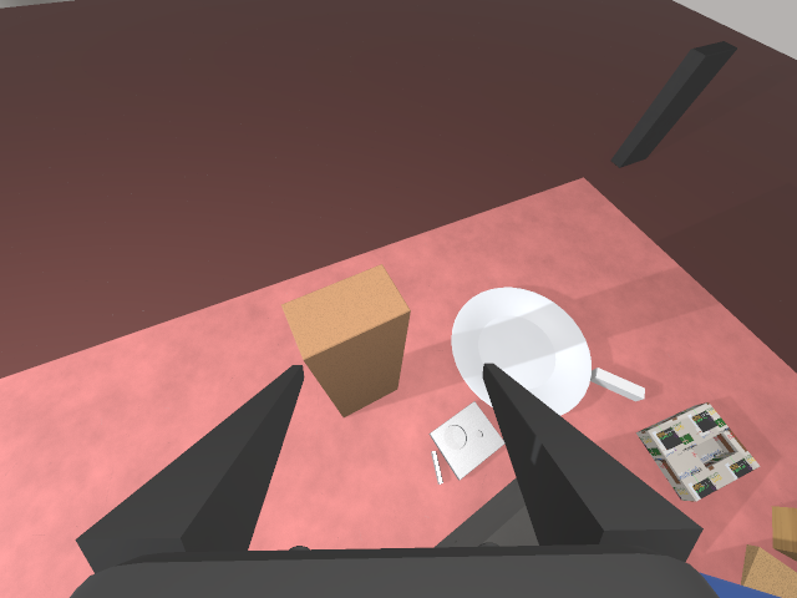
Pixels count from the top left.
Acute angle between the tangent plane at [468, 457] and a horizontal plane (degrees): 0
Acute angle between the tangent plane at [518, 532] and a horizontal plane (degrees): 0
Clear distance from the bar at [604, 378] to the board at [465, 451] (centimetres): 17
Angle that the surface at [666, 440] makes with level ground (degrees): 0
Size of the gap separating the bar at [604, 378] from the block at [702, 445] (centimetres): 3
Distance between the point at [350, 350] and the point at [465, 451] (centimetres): 26
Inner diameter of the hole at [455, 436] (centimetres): 3
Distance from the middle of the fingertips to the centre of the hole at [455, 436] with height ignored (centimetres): 9
